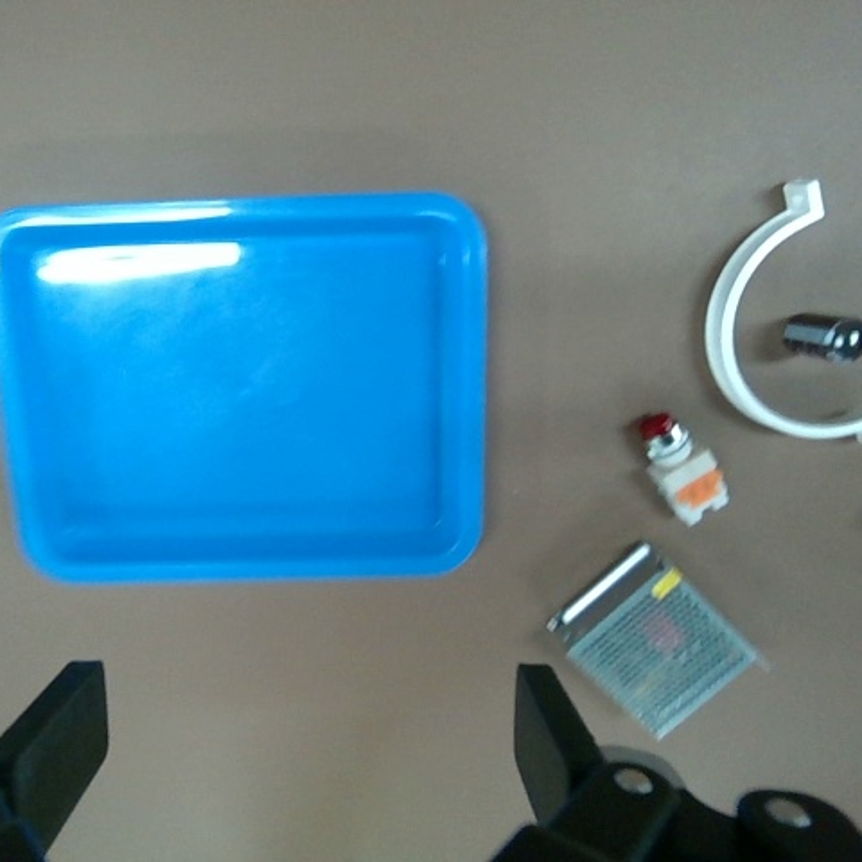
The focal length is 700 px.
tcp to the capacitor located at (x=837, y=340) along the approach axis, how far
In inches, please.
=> 11.6 inches
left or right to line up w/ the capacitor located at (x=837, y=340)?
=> Right
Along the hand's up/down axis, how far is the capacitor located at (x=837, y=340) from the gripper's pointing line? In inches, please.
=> Up: 4.0 inches
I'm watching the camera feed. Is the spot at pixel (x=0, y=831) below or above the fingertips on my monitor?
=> Below
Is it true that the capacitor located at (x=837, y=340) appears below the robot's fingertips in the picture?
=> No
